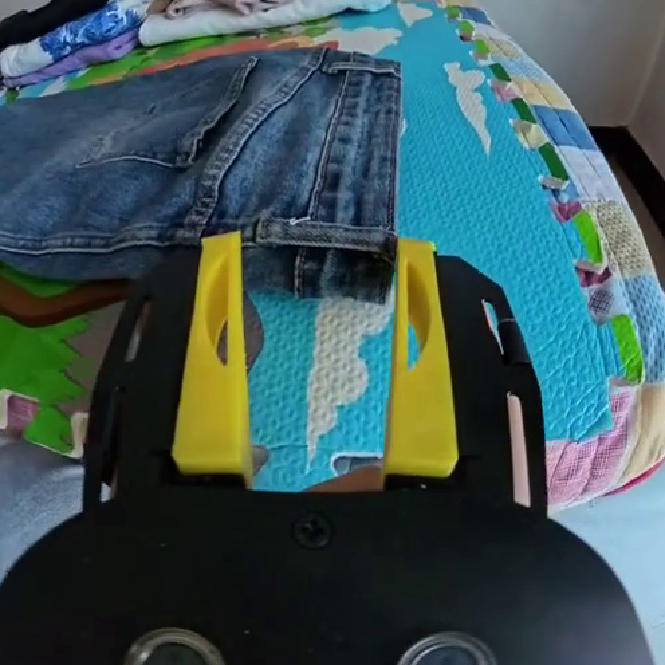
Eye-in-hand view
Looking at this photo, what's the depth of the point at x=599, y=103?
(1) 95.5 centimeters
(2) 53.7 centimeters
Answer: (1)
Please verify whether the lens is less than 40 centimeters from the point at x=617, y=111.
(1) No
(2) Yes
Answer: (1)
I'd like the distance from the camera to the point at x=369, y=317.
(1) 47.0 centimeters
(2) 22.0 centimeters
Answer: (2)
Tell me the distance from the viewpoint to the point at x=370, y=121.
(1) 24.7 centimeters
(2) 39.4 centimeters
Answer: (1)
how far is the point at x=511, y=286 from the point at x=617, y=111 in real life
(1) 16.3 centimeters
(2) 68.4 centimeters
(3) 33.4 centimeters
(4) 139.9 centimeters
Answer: (4)
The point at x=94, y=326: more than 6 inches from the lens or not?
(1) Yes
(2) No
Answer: (1)
